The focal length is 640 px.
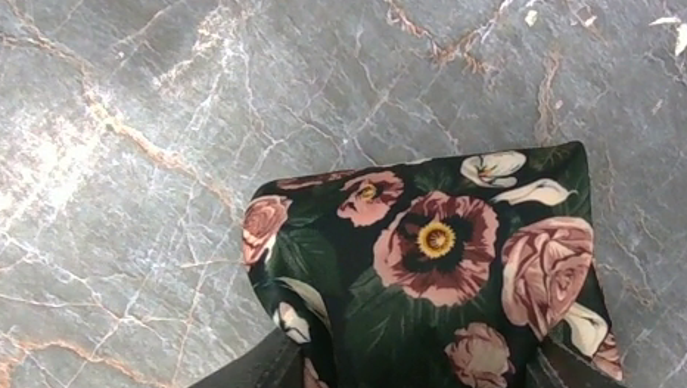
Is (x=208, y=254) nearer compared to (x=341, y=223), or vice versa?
(x=341, y=223)

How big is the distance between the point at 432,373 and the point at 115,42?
11.0 centimetres

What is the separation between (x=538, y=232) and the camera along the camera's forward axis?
11.3 cm

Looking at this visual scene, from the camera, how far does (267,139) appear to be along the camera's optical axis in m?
0.16

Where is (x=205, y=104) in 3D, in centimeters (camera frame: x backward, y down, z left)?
(-16.3, -2.2, 3.3)

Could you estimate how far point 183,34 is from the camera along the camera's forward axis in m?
0.16

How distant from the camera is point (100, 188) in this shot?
0.16 metres

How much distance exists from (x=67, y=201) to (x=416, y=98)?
0.294 feet

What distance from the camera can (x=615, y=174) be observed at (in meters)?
0.17

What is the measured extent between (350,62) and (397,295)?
7.1 centimetres

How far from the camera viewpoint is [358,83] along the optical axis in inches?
6.42

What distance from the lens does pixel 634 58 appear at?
0.536ft

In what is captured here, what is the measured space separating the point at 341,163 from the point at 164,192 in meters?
0.04

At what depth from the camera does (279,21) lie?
0.531ft

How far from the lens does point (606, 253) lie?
167mm

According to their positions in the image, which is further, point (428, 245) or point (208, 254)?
point (208, 254)

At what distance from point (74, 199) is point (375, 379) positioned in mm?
93

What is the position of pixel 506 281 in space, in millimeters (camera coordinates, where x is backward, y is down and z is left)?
(-111, 16, -29)

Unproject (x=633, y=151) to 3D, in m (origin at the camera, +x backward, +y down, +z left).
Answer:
(-0.165, -0.012, -0.078)

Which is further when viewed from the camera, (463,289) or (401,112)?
(401,112)

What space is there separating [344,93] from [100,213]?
67mm
